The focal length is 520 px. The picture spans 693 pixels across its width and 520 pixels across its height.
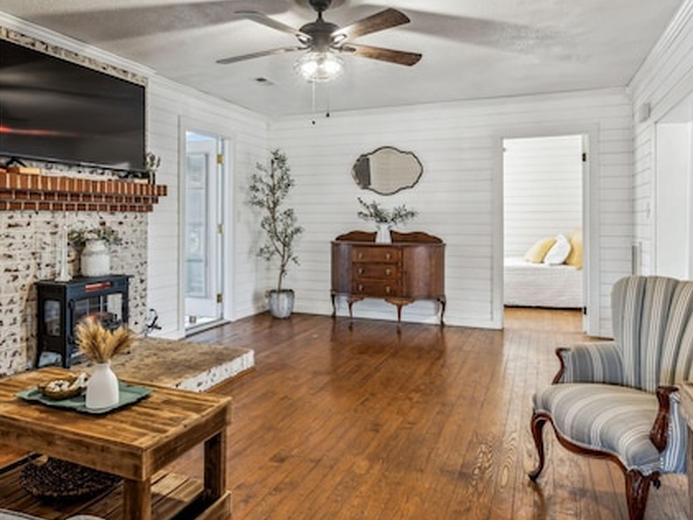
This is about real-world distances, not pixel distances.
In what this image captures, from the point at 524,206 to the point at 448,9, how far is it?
5.51 m

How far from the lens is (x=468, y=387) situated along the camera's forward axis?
153 inches

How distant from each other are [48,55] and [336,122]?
343 centimetres

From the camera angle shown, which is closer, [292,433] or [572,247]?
[292,433]

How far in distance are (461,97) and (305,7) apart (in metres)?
2.87

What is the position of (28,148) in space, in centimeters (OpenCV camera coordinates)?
(-218, -77, 346)

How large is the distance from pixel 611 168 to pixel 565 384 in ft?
11.5

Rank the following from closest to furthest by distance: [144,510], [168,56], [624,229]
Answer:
[144,510] < [168,56] < [624,229]

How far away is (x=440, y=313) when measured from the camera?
6025 mm

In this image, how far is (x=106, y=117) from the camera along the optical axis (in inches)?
160

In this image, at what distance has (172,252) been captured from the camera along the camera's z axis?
16.6ft

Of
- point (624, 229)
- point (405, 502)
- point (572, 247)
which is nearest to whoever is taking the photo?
point (405, 502)

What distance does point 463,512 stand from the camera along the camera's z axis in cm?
226

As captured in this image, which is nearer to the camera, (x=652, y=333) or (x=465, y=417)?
(x=652, y=333)

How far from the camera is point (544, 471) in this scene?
2640 mm

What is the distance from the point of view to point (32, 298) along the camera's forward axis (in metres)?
3.64

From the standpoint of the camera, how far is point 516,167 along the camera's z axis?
827 cm

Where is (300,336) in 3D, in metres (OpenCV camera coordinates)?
(-0.48, 0.78, 5.40)

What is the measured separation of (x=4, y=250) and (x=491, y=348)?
4133mm

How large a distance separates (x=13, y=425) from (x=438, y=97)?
494cm

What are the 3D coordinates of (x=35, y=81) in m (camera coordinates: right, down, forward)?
(-2.16, -1.24, 3.48)

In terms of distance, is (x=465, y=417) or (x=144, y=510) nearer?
(x=144, y=510)

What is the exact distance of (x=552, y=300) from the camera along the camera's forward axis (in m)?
7.24
